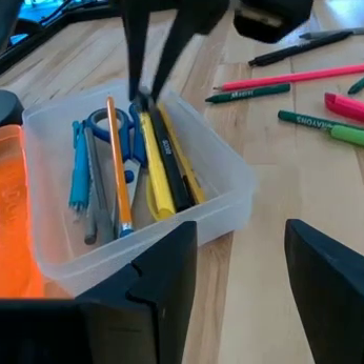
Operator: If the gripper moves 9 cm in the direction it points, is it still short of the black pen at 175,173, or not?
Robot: Yes
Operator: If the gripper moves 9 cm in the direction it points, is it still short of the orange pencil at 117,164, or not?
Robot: Yes
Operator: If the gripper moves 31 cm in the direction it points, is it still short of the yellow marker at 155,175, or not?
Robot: No
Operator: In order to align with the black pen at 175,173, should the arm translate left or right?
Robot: Left, as far as I can tell.
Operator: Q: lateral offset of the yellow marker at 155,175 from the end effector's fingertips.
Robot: 5.2 cm left to line up with the yellow marker at 155,175.
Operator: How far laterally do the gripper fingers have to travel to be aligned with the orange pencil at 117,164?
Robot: 8.2 cm left or so.
